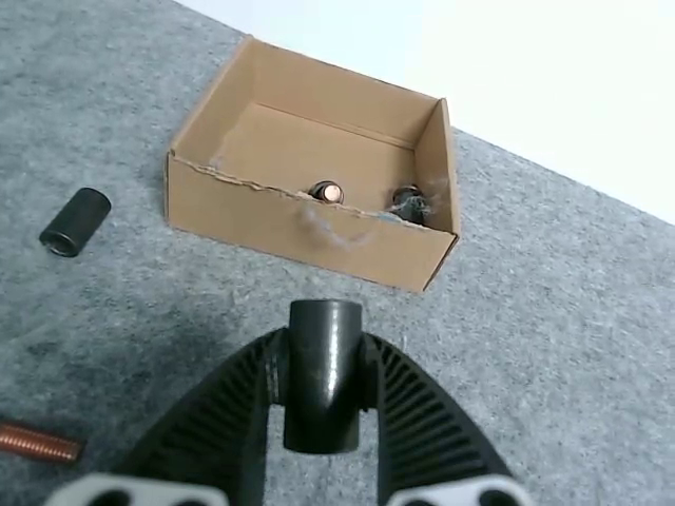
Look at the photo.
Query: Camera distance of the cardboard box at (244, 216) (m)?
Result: 0.245 metres
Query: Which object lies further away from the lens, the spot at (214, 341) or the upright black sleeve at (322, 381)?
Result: the spot at (214, 341)
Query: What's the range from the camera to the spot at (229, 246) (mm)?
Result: 262 millimetres
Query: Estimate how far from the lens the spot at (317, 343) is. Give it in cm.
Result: 12.0 centimetres
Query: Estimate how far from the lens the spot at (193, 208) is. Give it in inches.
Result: 9.7 inches
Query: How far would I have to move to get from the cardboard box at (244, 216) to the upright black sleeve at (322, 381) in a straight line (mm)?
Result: 145 millimetres
